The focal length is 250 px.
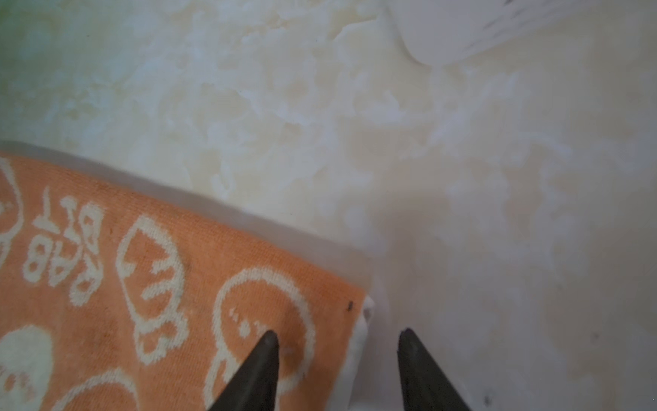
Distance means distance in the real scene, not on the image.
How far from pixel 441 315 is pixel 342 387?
50 millimetres

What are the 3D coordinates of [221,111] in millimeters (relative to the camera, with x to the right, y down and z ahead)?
(-60, -50, 143)

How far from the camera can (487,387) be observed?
0.103 meters

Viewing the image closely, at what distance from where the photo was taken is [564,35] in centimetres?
11.6

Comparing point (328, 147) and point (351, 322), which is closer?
point (351, 322)

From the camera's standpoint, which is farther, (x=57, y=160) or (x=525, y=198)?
(x=57, y=160)

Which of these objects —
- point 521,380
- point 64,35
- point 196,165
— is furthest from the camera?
point 64,35

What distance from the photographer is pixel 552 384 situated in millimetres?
99

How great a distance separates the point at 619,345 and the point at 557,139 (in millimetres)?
82

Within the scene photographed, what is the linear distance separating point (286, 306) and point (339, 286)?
0.077 feet

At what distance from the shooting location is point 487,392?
0.103 meters

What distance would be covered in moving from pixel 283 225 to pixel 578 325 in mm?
132

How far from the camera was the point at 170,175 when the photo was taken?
0.468ft

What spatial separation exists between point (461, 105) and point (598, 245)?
0.080 m

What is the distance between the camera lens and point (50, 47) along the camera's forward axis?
0.171 metres

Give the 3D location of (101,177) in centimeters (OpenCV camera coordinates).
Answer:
(-13.2, -1.5, 15.0)

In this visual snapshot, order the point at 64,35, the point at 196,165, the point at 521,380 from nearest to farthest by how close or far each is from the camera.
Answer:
1. the point at 521,380
2. the point at 196,165
3. the point at 64,35

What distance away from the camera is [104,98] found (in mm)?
158

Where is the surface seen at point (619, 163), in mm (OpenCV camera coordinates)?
(127, -17, 105)

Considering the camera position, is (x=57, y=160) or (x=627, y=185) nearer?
(x=627, y=185)

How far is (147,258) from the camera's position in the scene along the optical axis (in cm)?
12.1

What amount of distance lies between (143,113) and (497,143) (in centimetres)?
19.3

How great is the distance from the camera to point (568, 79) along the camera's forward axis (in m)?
0.113
